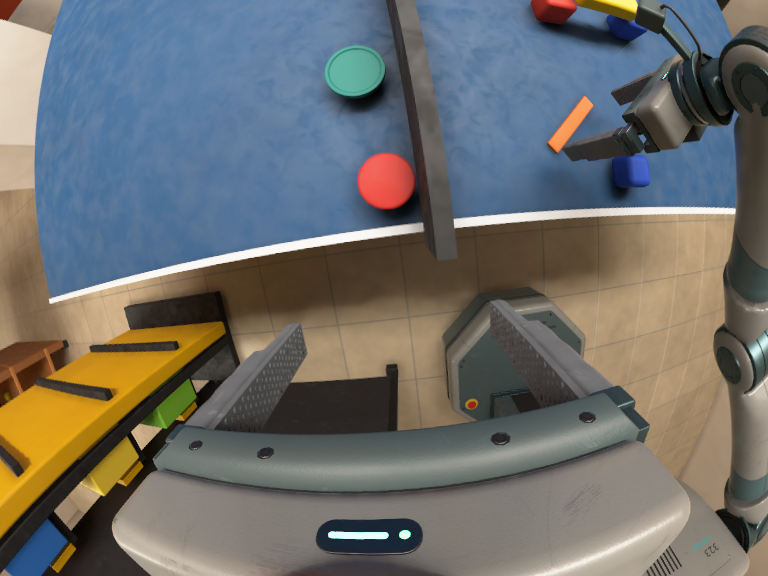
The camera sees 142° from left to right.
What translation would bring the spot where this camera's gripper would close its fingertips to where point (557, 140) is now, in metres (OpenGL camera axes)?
(0.243, 0.241, -0.157)

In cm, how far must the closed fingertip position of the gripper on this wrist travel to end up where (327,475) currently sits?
14.9

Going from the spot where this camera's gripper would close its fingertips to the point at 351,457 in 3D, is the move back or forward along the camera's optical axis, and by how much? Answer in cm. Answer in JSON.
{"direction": "back", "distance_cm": 14.1}

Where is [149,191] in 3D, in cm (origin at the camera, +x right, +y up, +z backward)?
(-40.8, 16.8, -41.3)

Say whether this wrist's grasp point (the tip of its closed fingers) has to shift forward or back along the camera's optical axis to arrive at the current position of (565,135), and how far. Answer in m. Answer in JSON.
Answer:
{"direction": "forward", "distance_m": 0.154}

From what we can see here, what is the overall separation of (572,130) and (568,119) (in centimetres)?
1.8

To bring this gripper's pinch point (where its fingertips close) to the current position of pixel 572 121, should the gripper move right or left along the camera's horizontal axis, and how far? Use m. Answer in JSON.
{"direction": "right", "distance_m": 0.272}

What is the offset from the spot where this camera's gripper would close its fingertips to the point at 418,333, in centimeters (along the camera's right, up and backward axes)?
(13.7, -16.3, -107.8)

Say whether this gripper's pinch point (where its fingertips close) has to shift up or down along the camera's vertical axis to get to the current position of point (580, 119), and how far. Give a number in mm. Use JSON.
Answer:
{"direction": "up", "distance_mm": 281}

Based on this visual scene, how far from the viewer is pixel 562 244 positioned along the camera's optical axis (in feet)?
3.81

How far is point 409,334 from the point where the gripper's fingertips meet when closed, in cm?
109.8

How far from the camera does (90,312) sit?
1369mm

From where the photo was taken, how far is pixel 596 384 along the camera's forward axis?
3.44 inches

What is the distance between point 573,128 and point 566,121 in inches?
0.59

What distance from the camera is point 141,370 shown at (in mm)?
788

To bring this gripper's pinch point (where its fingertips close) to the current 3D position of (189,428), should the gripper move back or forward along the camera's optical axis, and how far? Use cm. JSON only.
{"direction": "back", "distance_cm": 12.9}

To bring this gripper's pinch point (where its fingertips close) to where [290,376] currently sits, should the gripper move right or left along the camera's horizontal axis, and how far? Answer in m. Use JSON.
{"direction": "left", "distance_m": 0.064}

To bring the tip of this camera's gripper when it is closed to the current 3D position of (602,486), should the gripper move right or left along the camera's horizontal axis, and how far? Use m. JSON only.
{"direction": "right", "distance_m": 0.034}

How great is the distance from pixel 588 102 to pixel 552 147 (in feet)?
0.37

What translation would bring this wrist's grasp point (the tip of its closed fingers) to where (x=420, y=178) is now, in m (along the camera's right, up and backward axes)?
(0.035, 0.155, -0.137)
